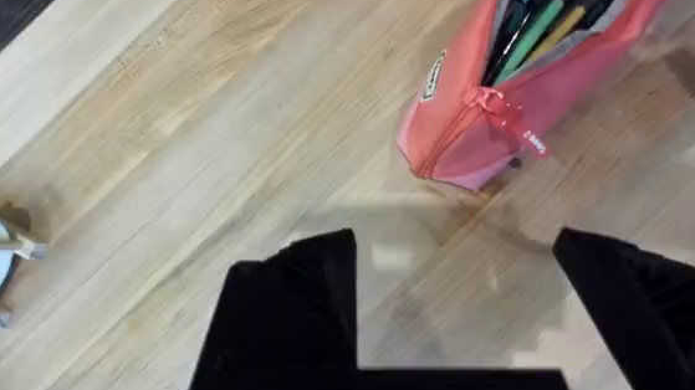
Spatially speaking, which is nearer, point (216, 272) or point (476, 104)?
point (476, 104)

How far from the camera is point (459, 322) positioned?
0.35 meters

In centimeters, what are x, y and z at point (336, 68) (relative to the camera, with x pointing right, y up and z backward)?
(-0.9, 10.7, -38.8)

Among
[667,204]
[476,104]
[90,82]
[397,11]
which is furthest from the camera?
[90,82]

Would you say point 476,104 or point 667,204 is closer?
point 476,104

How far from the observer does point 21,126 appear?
420 millimetres

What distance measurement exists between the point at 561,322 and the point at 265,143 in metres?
0.28

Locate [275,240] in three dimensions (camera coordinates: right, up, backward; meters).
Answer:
(-0.060, -0.038, -0.376)

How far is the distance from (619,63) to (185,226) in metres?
0.38

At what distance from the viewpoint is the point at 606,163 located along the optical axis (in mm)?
351

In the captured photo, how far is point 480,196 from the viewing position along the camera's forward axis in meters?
0.36

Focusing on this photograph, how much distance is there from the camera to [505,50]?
13.21 inches

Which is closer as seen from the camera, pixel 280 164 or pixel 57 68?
pixel 280 164

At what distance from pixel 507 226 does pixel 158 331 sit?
11.79 inches

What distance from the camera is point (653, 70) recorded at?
1.164 ft

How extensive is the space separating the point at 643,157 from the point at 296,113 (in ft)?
0.91

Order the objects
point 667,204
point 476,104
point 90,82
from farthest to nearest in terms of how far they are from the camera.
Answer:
point 90,82 → point 667,204 → point 476,104

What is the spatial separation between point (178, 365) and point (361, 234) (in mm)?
187

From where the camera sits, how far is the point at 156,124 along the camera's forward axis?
40.3 cm

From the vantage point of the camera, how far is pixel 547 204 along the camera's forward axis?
1.155 ft

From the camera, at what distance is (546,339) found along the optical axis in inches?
13.37

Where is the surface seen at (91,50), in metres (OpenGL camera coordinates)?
(-0.234, 0.132, -0.420)

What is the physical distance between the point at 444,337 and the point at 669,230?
0.19 meters
